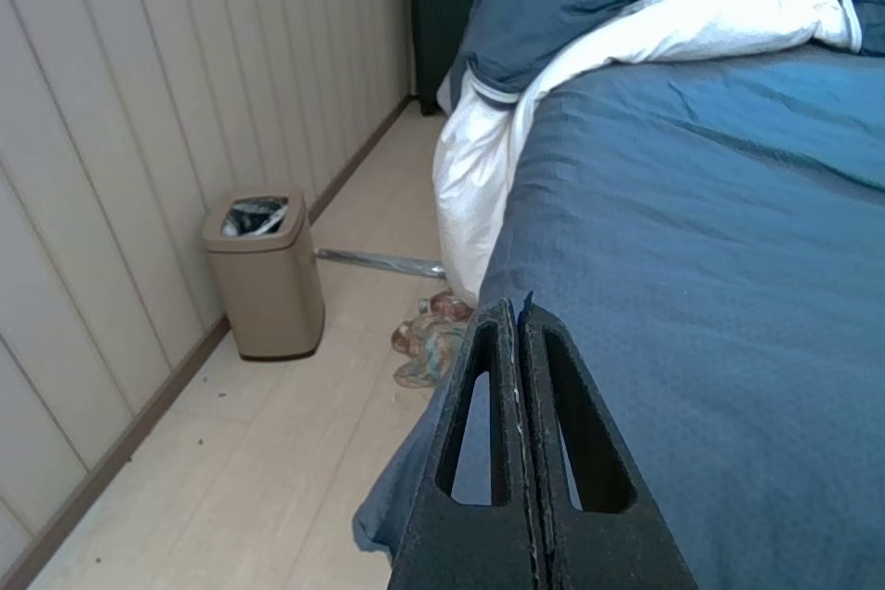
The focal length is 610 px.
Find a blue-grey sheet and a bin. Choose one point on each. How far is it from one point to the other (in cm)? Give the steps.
Blue-grey sheet: pixel (777, 238), depth ≈ 47.1 cm
Bin: pixel (264, 263), depth ≈ 96.4 cm
Gap across the image ≈ 55.7 cm
Depth gap = 96.4 - 47.1 = 49.3 cm
Total distance = sqrt(gap across the image^2 + depth gap^2) = sqrt(55.7^2 + 49.3^2) = 74.4 cm
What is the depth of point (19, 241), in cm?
72.0
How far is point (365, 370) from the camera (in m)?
1.044
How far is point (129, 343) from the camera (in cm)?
90.0
